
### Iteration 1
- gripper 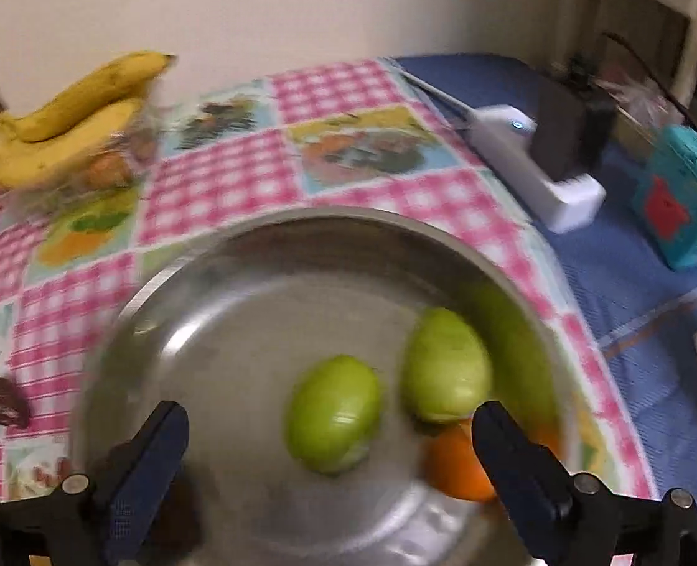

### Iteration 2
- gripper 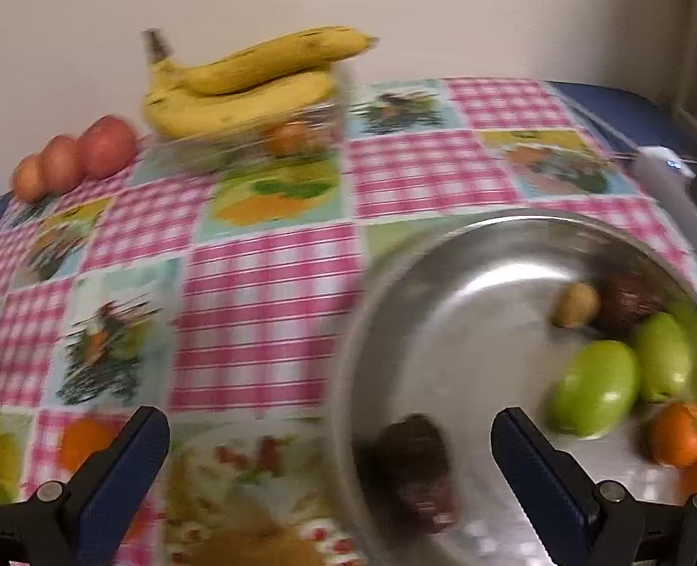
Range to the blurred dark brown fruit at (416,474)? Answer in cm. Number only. 14.2
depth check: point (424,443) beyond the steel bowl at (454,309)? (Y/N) N
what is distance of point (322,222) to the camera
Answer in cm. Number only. 26.5
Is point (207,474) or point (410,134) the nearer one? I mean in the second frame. point (207,474)
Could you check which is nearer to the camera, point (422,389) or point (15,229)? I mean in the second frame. point (422,389)
